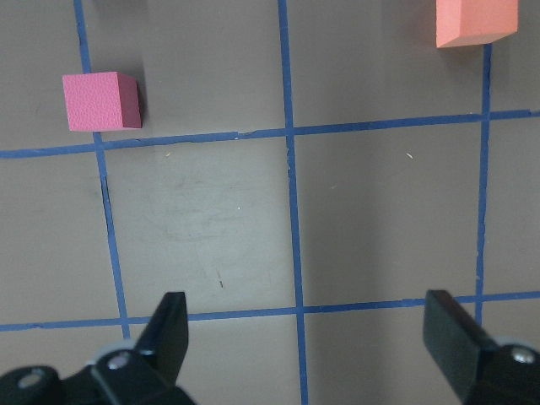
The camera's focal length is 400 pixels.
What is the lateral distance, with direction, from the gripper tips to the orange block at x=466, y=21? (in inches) right by 6.8
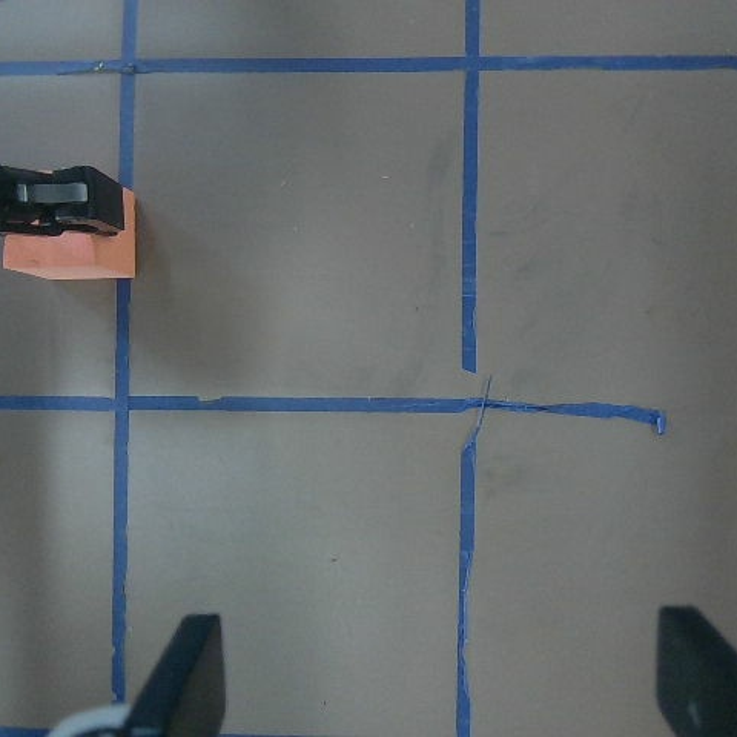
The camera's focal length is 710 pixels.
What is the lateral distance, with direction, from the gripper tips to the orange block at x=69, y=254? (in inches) left by 8.1
